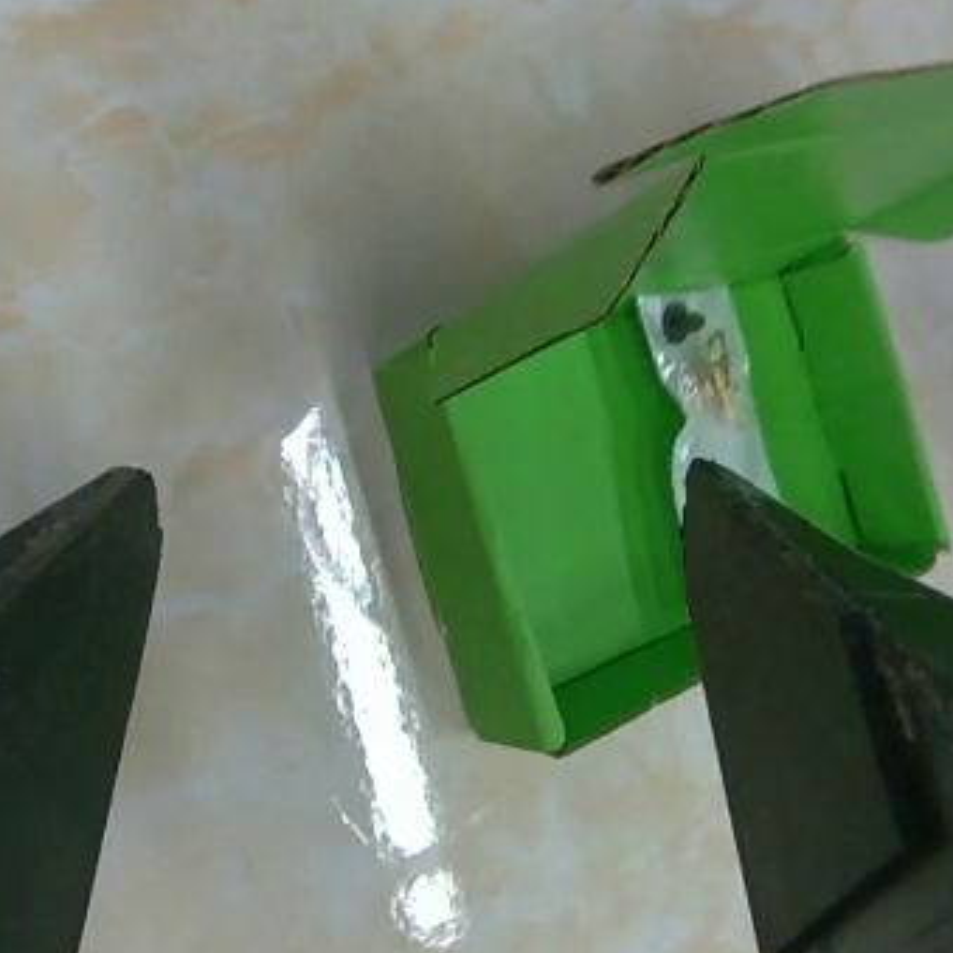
the box located at [647, 462] left-right offset (centimetres) = 5.5 to the right
range to the box located at [647, 462] (centimetres) = 25.9
